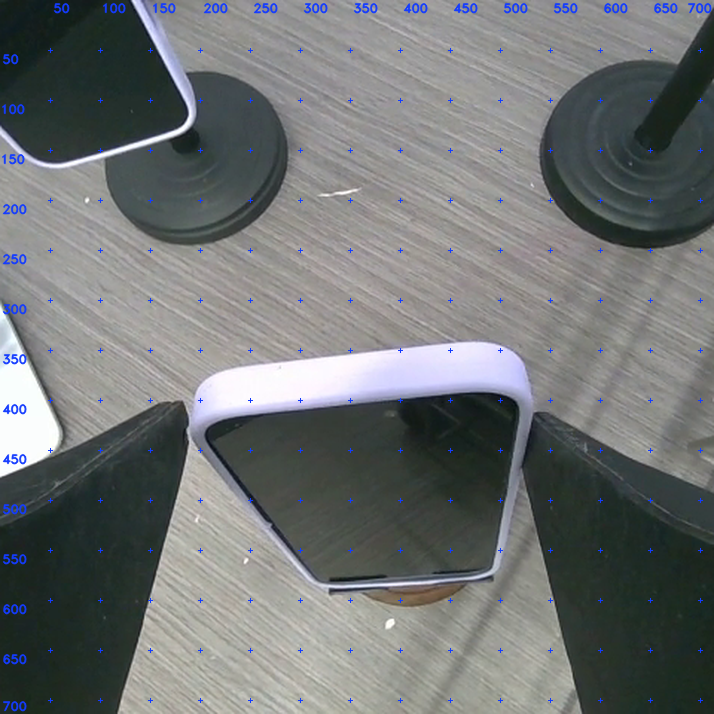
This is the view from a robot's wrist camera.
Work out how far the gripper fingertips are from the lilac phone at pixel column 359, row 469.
0.012 m.
